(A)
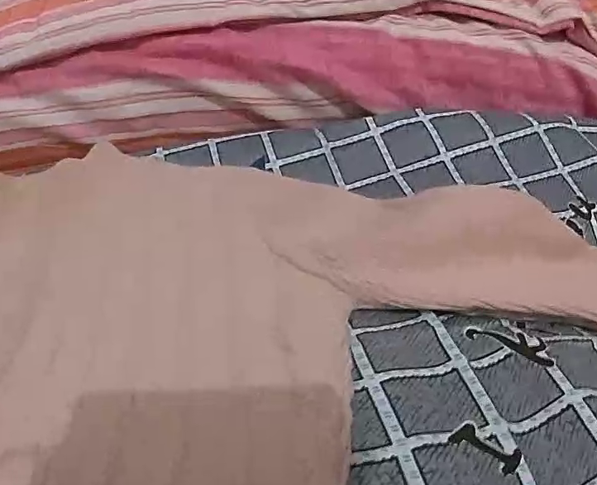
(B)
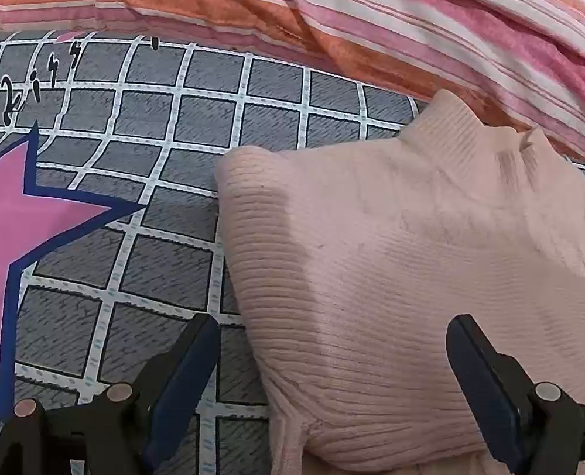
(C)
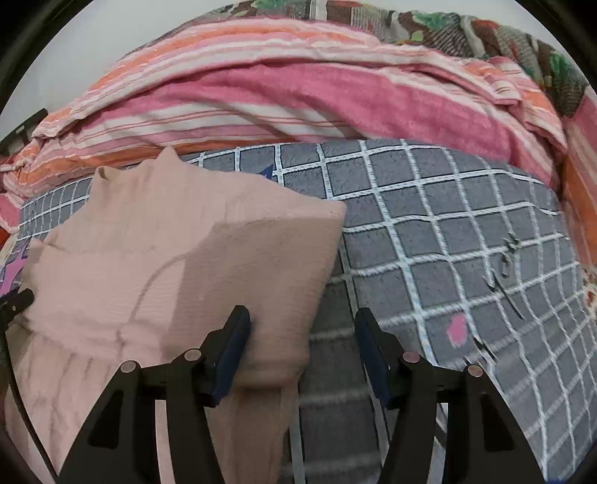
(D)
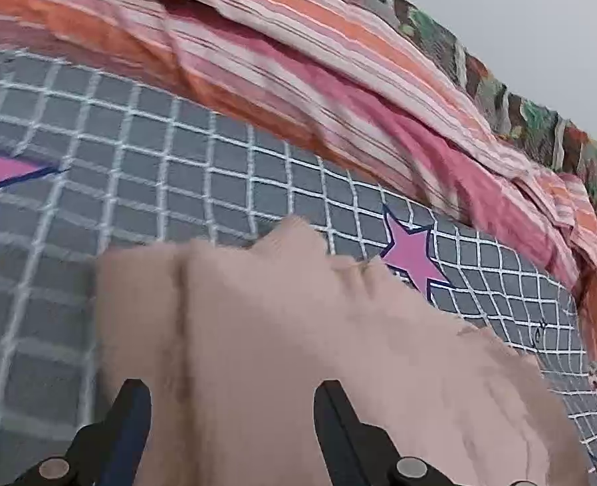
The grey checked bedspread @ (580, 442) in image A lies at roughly 16.5cm from the camera.
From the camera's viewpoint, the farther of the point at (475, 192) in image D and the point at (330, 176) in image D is the point at (475, 192) in image D.
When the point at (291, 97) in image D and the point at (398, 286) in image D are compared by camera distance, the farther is the point at (291, 97) in image D.
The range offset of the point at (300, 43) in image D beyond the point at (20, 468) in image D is 29.6cm.
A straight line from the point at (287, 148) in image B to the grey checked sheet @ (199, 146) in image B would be 5.4cm long.
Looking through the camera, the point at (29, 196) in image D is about 23.6cm away.
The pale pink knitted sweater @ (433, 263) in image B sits 16.0cm from the camera.
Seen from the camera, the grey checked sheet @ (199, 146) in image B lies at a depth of 20.9cm.
